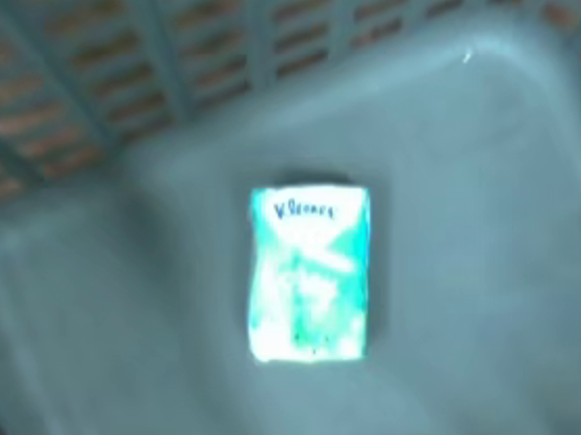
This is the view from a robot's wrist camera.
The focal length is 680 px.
[request] In the real world, how wide is the green packet at (308, 216)?
[reply] The width across the green packet at (308, 216) works out to 4.8 cm.
[request] How long is the green packet at (308, 216) physically?
[reply] Based on the photo, the length of the green packet at (308, 216) is estimated at 7.4 cm.
[request] If I'm looking through this camera, how far away is the green packet at (308, 216)?
[reply] The camera sees the green packet at (308, 216) at a depth of 29.0 cm.
